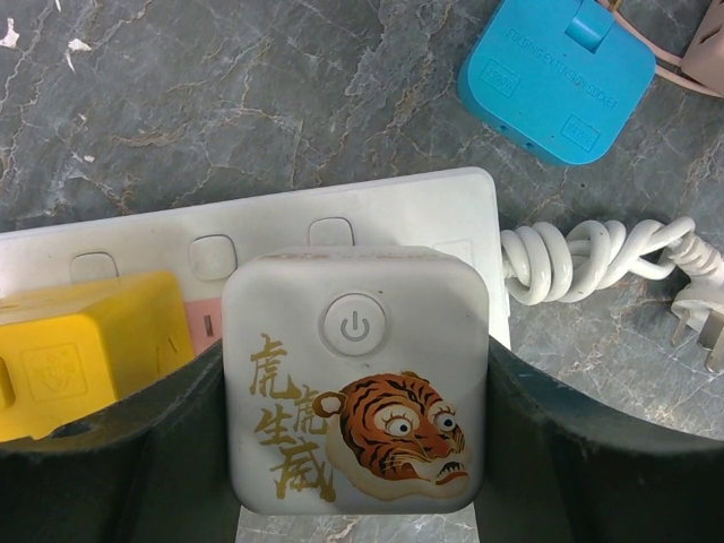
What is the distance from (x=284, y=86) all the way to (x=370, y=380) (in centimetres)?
13.7

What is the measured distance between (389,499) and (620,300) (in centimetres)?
16.0

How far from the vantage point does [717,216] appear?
21.2 cm

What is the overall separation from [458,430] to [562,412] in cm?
2.6

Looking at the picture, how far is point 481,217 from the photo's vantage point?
175 mm

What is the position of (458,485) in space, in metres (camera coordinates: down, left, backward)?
(0.045, -0.020, -0.102)

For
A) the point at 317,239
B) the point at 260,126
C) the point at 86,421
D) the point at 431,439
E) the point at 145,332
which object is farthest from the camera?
the point at 260,126

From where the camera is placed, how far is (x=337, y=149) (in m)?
0.198

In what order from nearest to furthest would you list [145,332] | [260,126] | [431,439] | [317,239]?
[431,439], [145,332], [317,239], [260,126]

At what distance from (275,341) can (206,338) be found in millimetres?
83

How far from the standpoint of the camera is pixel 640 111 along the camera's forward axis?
20.3cm

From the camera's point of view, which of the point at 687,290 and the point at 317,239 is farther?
the point at 687,290

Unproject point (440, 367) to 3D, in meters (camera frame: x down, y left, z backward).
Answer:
(0.020, -0.016, -0.101)

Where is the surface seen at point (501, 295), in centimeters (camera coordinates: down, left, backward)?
(0.9, -5.1, -17.9)

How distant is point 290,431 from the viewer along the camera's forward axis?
102 mm

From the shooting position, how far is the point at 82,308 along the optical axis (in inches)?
4.50

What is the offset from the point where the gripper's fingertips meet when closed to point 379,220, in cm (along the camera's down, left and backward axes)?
(-3.7, -0.7, -2.4)

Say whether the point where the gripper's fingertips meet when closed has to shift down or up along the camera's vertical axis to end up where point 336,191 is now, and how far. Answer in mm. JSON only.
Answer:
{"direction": "up", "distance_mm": 47}

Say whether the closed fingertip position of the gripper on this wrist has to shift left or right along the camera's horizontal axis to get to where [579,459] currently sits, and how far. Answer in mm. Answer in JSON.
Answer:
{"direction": "right", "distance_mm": 30}

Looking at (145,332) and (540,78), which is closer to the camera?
(145,332)

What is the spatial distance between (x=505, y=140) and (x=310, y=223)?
9.1 centimetres

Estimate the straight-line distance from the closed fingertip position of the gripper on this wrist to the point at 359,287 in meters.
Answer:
0.050

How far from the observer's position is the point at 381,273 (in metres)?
0.102

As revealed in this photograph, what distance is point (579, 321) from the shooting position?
214 mm

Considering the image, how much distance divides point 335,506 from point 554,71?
16.8 cm

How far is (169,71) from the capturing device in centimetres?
19.0

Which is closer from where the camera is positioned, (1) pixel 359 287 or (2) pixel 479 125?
(1) pixel 359 287
